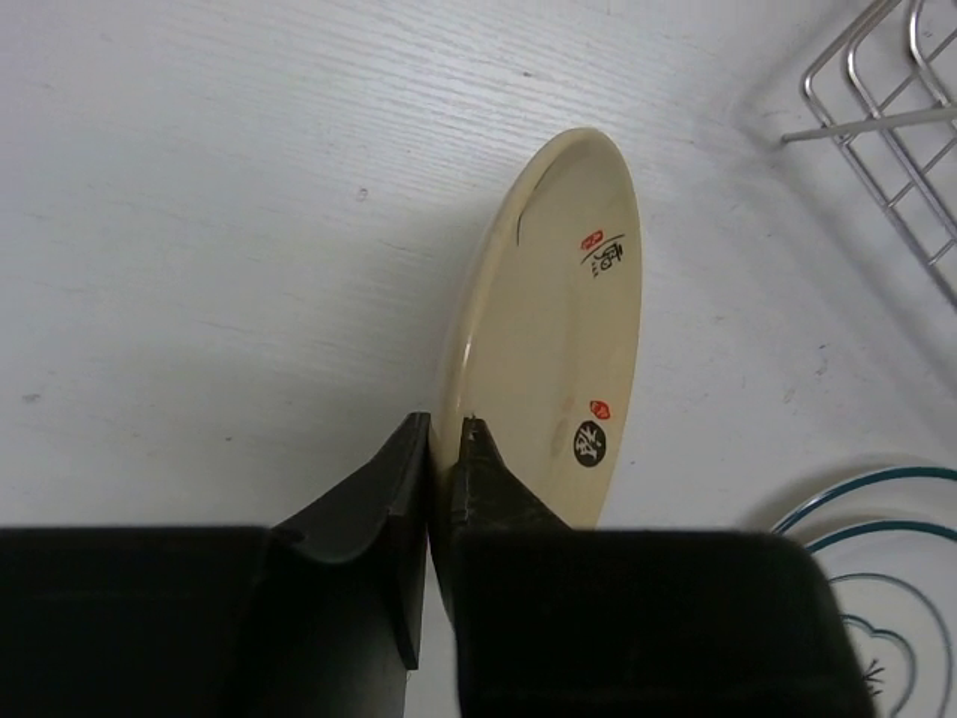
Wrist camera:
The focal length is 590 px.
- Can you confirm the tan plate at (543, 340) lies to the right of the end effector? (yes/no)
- yes
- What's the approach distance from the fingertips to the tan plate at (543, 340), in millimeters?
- around 49 mm
